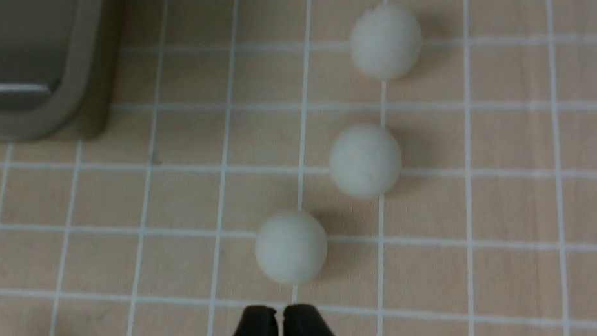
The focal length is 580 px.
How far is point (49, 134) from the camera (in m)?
0.28
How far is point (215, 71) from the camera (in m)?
0.38
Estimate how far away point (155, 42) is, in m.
0.39
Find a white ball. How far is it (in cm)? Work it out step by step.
Position in the image: (384, 39)
Endpoints: (386, 6), (386, 80)
Size in the image = 80 − 6 = 74 px
True size ≈ 4.0 cm
Distance from the camera = focal length × true size / size in the image = 580 × 4.0 / 74 = 31.4 cm
